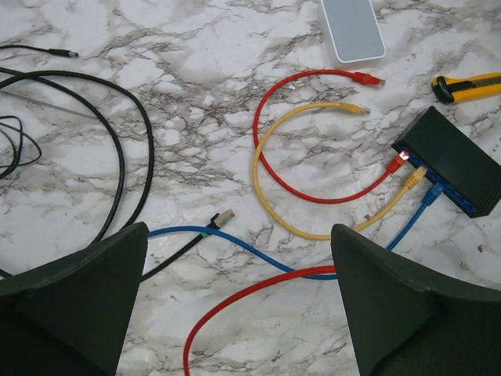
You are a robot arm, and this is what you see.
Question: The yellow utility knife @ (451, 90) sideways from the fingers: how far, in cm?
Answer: Right by 27.1 centimetres

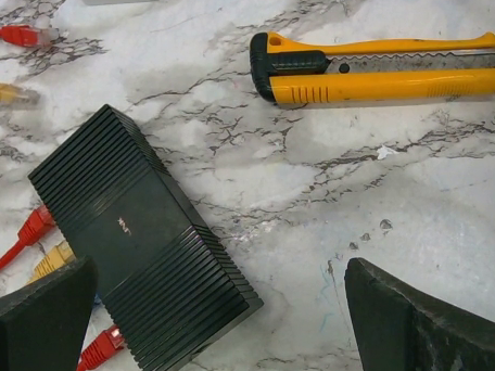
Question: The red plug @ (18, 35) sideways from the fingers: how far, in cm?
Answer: Left by 14.2 centimetres

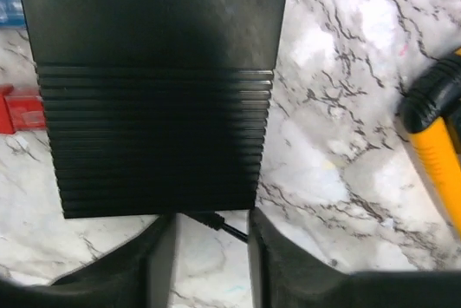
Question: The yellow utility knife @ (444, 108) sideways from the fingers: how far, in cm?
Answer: Right by 9.0 centimetres

